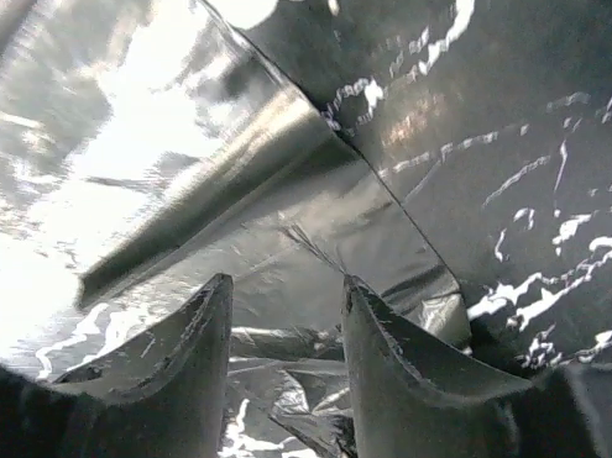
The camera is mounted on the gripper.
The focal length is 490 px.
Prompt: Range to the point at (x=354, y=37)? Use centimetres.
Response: About 13.7 cm.

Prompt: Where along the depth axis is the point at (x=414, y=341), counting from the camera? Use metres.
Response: Roughly 0.093 m.

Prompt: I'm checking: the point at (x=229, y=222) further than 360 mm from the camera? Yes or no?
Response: no

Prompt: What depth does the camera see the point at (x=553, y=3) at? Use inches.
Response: The point at (x=553, y=3) sits about 5.2 in away.

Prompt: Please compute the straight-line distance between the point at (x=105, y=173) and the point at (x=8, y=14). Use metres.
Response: Somewhere around 0.054 m.

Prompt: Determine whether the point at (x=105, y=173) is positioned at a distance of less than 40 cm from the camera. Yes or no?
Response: yes

